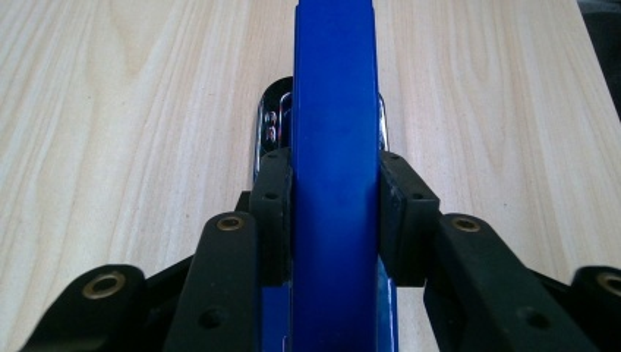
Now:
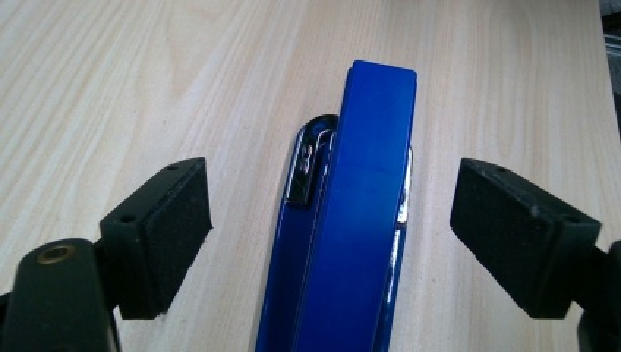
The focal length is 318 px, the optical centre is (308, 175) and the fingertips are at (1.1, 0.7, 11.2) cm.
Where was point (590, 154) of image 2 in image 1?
[567, 65]
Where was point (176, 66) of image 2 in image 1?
[127, 46]
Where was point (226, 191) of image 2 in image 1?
[201, 161]
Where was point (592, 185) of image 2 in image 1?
[574, 93]
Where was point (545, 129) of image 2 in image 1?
[518, 48]
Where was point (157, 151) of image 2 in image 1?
[120, 134]
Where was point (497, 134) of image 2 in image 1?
[471, 60]
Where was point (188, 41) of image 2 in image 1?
[136, 19]
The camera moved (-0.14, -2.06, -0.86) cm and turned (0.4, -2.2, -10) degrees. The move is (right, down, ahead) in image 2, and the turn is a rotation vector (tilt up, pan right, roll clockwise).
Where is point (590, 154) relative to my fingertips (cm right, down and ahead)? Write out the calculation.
In image 1: (567, 65)
Lens distortion: small
With the camera's turn undone = (567, 65) rotated by (-0.4, 2.2, 10) degrees = (603, 113)
Disparity in y = 113 − 154 = -41 px
Pixels from centre = 113 − 175 = -62 px
Depth = (focal length × move down − pixels from centre × move ahead) / disparity = (318 × (-2.06) − (-62) × (-0.86)) / (-41) = (-655.08 − 53.32) / (-41) = -708.4 / (-41) = 17.3 cm
Right of the camera ≈ 15.5 cm
Down from the camera ≈ -1.1 cm
Offset = (right, down, depth) − fingertips = (15.5, -1.1, 17.3) − (1.1, 0.7, 11.2) = (14.4, -1.8, 6.1) cm
Between the fingers? no
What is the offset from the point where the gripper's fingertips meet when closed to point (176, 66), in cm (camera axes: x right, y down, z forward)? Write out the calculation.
In image 1: (127, 46)
Lens distortion: small
With the camera's turn undone = (127, 46) rotated by (-0.4, 2.2, 10) degrees = (167, 23)
Disparity in y = 23 − 66 = -43 px
Pixels from centre = 23 − 175 = -152 px
Depth = (focal length × move down − pixels from centre × move ahead) / disparity = (318 × (-2.06) − (-152) × (-0.86)) / (-43) = (-655.08 − 130.72) / (-43) = -785.8 / (-43) = 18.3 cm
Right of the camera = (x − centre x) × depth / focal length = (176 − 308) × 18.3 / 318 = -7.6 cm
Down from the camera = (y − centre y) × depth / focal length = (66 − 175) × 18.3 / 318 = -6.3 cm
Offset = (right, down, depth) − fingertips = (-7.6, -6.3, 18.3) − (1.1, 0.7, 11.2) = (-8.7, -7.0, 7.1) cm
Between the fingers? no
